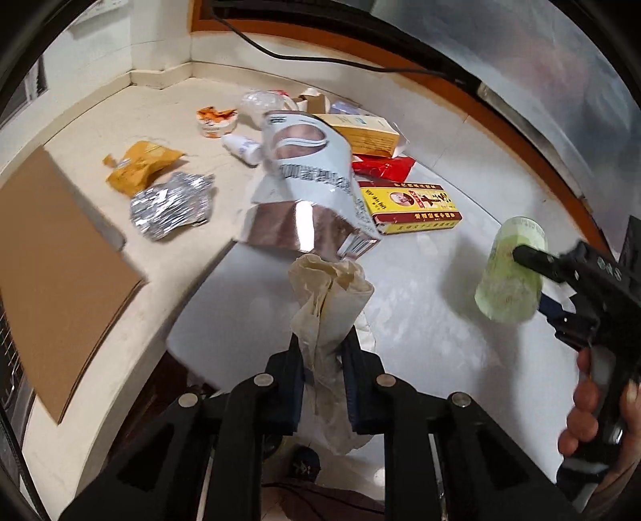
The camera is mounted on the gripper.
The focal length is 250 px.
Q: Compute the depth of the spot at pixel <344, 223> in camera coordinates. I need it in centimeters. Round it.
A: 17cm
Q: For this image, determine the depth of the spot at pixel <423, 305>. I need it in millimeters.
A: 213mm
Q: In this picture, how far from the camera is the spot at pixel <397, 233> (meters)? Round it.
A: 0.25m
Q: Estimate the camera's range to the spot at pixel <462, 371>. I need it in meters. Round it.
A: 0.19m
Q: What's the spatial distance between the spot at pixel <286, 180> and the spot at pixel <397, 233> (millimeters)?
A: 138mm
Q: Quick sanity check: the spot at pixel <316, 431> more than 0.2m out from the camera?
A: no
